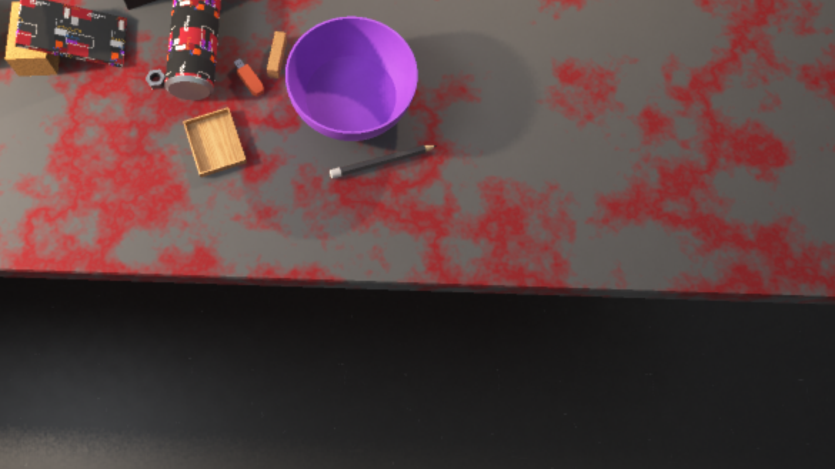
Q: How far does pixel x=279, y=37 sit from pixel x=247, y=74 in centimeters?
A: 6 cm
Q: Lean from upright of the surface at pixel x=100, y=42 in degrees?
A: 61 deg
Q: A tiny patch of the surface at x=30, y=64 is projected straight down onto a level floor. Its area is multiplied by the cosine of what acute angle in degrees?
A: 88 deg
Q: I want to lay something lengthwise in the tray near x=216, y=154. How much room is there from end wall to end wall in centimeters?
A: 6 cm
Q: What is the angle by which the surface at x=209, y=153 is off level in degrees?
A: 0 deg
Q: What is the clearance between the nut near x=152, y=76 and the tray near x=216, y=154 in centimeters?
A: 5 cm
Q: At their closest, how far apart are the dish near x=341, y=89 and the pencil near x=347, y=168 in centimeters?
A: 2 cm
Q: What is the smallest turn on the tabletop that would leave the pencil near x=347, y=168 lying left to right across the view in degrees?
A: 18 deg
